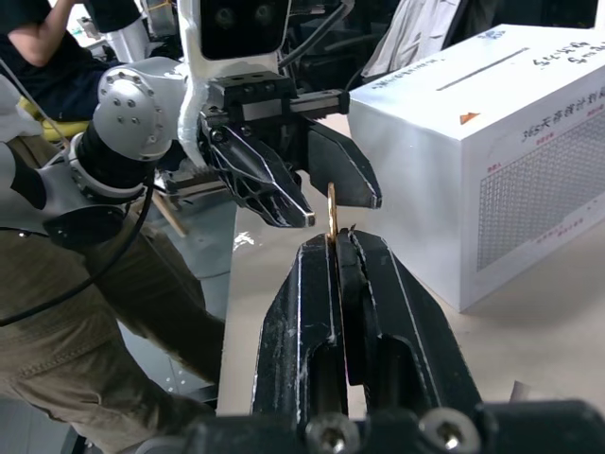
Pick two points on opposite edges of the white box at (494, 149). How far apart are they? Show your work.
Actual size ~ 19.4 cm
Edge pixels: (450, 48), (542, 257)
Apparent size = sqrt((542 - 450)**2 + (257 - 48)**2) = 228 px
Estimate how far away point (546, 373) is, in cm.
23.0
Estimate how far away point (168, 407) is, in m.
0.77
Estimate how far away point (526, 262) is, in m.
0.29
